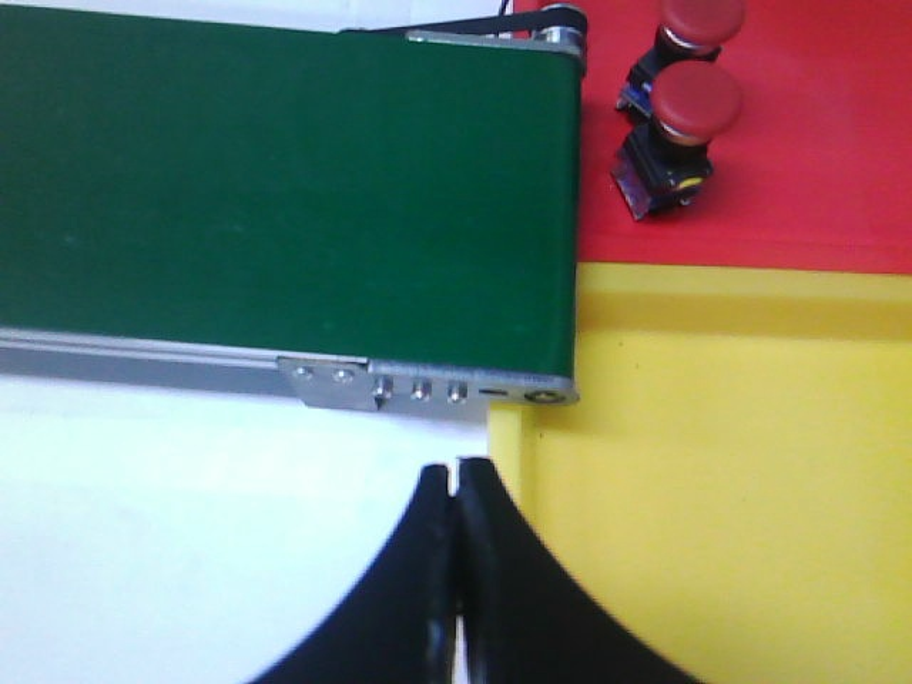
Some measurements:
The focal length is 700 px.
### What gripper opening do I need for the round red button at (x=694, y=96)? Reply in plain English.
Just about 36 millimetres.

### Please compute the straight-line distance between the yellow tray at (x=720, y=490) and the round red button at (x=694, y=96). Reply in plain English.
I'd say 170 millimetres.

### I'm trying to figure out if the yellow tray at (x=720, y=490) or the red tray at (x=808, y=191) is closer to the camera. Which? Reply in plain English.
the yellow tray

